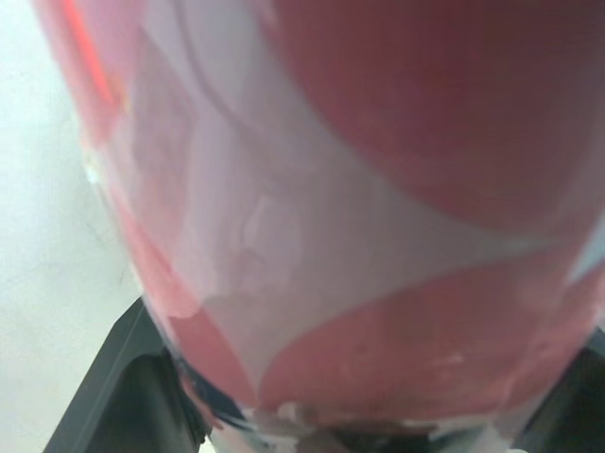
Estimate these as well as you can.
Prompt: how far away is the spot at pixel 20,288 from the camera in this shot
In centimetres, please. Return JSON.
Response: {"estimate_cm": 12.8}

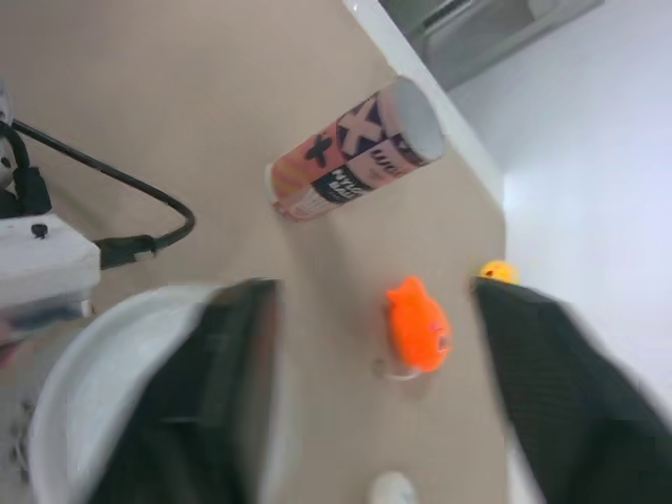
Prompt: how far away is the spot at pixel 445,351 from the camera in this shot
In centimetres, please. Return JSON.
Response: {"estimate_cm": 43.6}

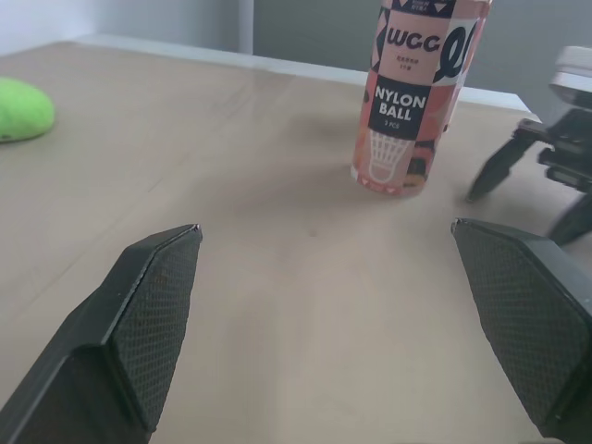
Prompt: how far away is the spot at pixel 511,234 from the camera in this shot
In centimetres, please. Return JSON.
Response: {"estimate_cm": 7.9}

